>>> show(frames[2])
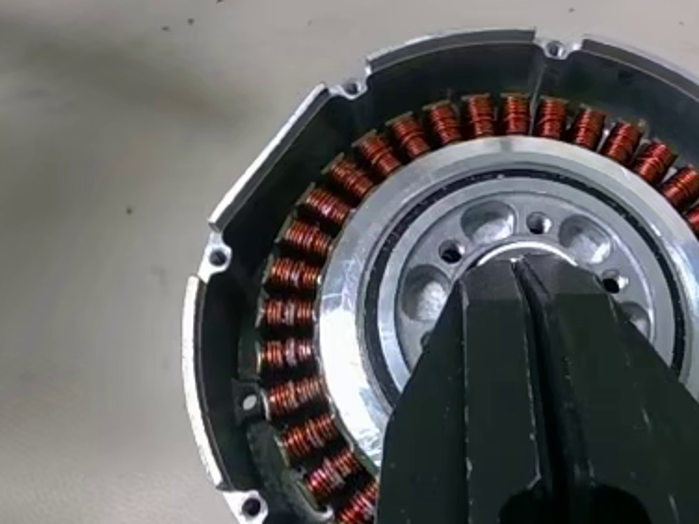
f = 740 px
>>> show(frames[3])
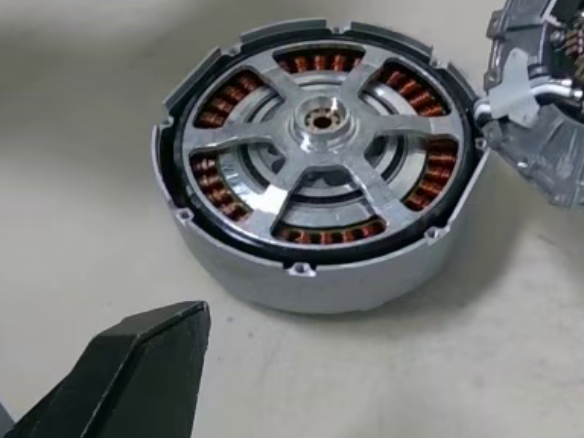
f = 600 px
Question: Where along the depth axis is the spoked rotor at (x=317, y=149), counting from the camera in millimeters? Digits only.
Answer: 166

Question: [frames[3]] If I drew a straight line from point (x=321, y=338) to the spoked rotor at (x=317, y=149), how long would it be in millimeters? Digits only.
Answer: 52

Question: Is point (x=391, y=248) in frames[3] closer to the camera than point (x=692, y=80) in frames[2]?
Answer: No

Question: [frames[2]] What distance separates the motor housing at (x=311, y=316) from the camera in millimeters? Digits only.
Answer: 108

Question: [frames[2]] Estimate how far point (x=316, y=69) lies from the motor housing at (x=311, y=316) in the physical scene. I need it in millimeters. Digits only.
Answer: 62

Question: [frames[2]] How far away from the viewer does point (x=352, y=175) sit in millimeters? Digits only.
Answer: 114

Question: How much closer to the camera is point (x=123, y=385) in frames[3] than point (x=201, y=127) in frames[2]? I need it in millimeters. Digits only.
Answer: 76

